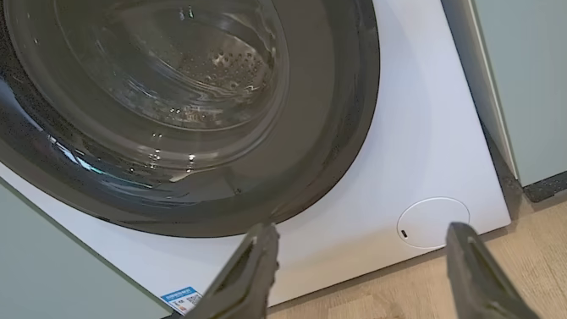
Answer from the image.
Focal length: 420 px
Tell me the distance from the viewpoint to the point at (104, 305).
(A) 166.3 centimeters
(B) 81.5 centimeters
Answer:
(B) 81.5 centimeters
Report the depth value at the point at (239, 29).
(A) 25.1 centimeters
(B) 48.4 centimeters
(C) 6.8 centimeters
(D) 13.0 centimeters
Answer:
(B) 48.4 centimeters
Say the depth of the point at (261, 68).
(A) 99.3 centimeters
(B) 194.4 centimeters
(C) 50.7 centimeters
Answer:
(C) 50.7 centimeters
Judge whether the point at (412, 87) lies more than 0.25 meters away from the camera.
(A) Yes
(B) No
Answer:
(A) Yes
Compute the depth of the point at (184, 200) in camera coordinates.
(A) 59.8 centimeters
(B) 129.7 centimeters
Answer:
(A) 59.8 centimeters
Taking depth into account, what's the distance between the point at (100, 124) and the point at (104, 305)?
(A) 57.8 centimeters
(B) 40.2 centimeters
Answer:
(B) 40.2 centimeters
